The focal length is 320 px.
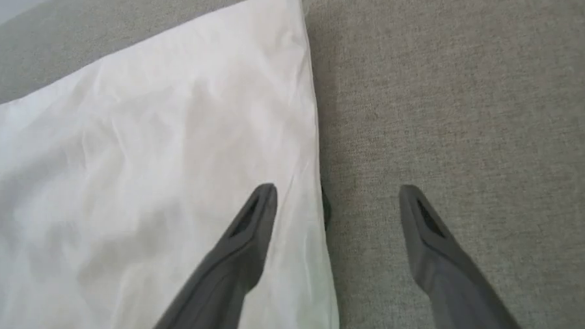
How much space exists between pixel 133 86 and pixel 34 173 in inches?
3.75

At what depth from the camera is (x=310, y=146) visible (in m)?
0.165

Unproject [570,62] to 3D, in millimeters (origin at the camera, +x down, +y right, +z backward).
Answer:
(-52, 140, -140)

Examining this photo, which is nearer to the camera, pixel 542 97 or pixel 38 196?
pixel 542 97

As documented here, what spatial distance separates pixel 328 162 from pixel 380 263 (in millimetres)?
60

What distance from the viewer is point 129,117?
21.9 cm

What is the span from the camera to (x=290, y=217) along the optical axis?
0.159m

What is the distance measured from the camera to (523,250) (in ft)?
0.416

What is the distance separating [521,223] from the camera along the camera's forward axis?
12.9 centimetres

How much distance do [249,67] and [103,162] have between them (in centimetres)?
11.2

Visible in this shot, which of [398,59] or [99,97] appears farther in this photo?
[99,97]

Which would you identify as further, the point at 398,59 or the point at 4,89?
the point at 4,89

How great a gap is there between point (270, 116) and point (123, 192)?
101mm

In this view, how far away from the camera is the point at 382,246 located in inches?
6.04

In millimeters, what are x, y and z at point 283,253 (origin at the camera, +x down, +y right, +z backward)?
(44, -4, -162)

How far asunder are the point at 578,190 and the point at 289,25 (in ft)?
0.556

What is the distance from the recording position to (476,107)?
15.3 cm

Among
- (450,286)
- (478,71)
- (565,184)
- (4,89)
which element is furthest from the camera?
(4,89)

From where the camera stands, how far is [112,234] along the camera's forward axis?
0.647ft

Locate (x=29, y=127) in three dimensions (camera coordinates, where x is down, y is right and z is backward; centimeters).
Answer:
(-2.9, -19.8, -26.4)

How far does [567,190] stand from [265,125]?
14.8 centimetres

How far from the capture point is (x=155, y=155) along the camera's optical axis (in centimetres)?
20.1

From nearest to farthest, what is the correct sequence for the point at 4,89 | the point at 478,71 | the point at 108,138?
the point at 478,71 < the point at 108,138 < the point at 4,89
